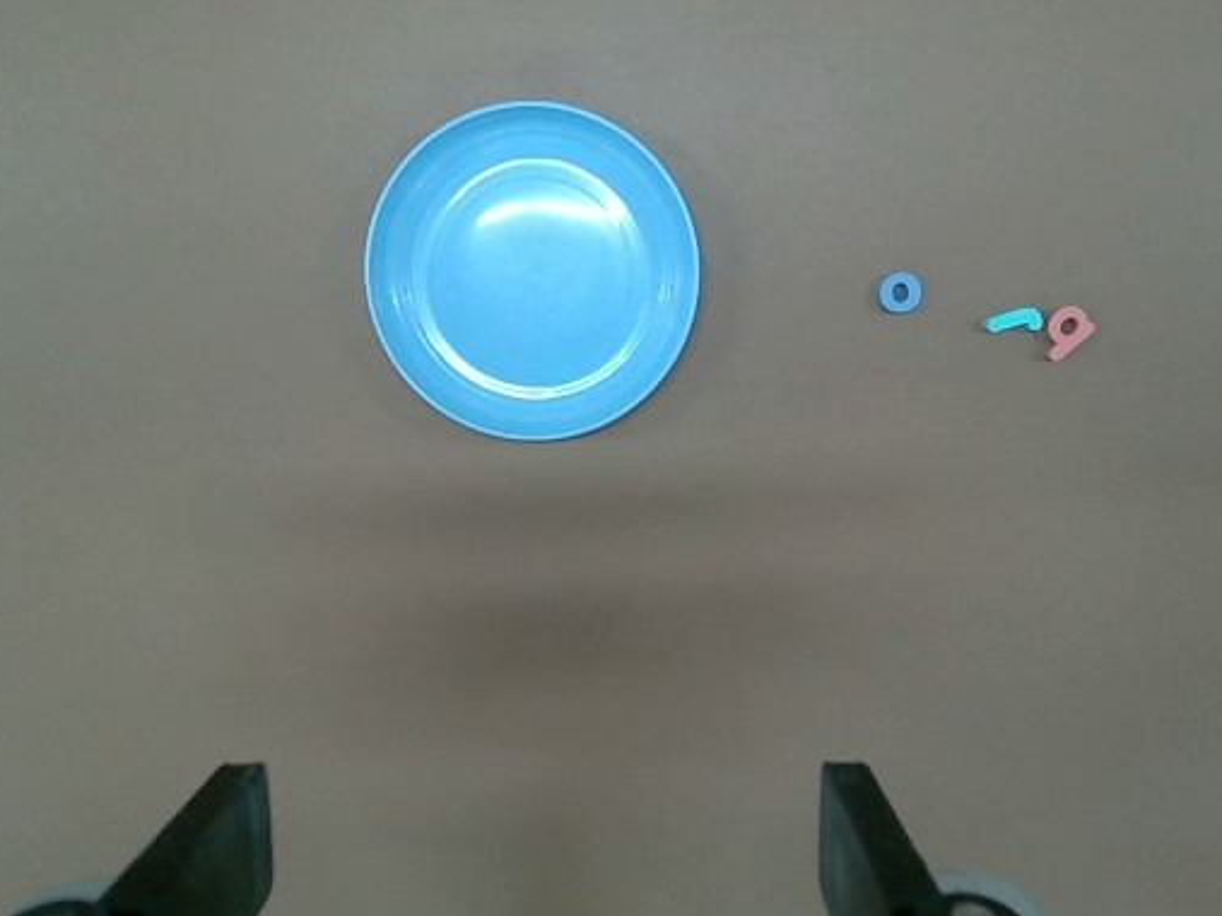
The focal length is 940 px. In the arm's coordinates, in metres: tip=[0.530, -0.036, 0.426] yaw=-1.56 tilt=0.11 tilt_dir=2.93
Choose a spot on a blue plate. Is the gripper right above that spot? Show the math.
Blue plate: pixel (533, 239)
Where the gripper would land: (607, 398)
Offset right in the picture ≈ -0.043 m
Offset up in the picture ≈ 0.095 m
Picture right, in the arm's axes = (cos(yaw), sin(yaw)) = (cos(-1.56), sin(-1.56)) = (0.011, -1.000)
Picture up, in the arm's axes = (-sin(yaw), cos(yaw)) = (1.000, 0.011)
Move = offset right × picture right + offset up × picture up = -0.043 × (0.011, -1.000) + 0.095 × (1.000, 0.011) = (0.095, 0.044) m
Goal = tip + move = (0.530, -0.036) + (0.095, 0.044) = (0.625, 0.008) m
Length of the move = √(0.095² + 0.044²) = 0.105 m
Lined up (within 0.02 m)? 0.105 ≥ 0.02, so no
